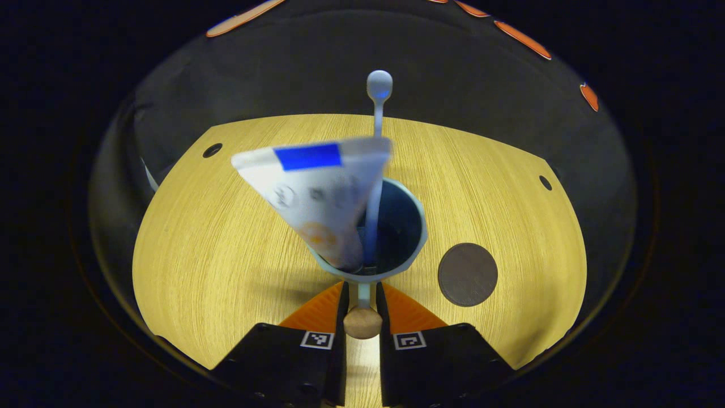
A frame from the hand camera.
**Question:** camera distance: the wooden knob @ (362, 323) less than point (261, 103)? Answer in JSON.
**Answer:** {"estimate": true}

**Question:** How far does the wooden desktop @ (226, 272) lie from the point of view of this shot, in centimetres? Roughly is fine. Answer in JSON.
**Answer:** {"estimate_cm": 21}

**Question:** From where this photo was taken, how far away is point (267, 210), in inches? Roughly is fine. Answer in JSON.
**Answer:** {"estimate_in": 11}

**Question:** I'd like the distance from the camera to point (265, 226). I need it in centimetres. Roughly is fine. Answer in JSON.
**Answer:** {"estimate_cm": 27}

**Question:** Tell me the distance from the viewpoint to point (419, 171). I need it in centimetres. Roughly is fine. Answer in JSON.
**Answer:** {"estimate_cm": 33}

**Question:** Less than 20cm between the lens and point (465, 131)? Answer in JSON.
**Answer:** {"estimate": false}

